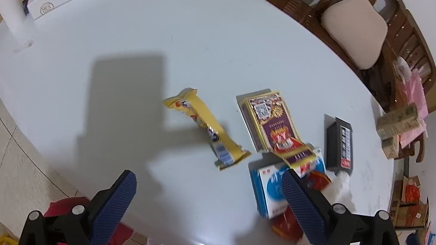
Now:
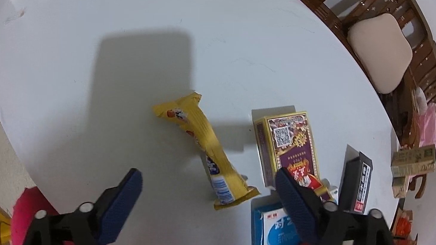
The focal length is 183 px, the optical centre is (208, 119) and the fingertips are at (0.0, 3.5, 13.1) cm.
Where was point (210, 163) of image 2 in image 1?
[211, 134]
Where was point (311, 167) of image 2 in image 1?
[291, 132]
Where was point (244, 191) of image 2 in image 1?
[240, 154]
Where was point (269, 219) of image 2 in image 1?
[265, 174]
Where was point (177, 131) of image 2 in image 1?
[184, 116]
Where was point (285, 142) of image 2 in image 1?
[264, 114]
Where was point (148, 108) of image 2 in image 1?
[158, 103]
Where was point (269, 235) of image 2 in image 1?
[267, 188]
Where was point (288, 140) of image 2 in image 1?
[267, 113]
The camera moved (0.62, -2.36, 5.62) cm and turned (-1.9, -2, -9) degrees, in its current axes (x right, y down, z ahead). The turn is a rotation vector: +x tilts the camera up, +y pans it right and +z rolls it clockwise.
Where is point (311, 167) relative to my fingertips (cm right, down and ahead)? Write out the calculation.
In image 1: (291, 132)
Lens distortion: too large to triangulate
Depth ≈ 16.4 cm
Right of the camera ≈ 10.7 cm
Down from the camera ≈ 5.0 cm
From the fingertips = (right, down, depth) − fingertips = (10.7, 5.0, 16.4) − (0.0, 3.5, 13.1) = (10.7, 1.5, 3.3) cm
Between the fingers? no
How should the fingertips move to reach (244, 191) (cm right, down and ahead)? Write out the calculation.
In image 1: (240, 154)
Lens distortion: too large to triangulate
Depth ≈ 13.7 cm
Right of the camera ≈ 2.8 cm
Down from the camera ≈ 5.8 cm
From the fingertips = (right, down, depth) − fingertips = (2.8, 5.8, 13.7) − (0.0, 3.5, 13.1) = (2.8, 2.3, 0.6) cm
Between the fingers? no
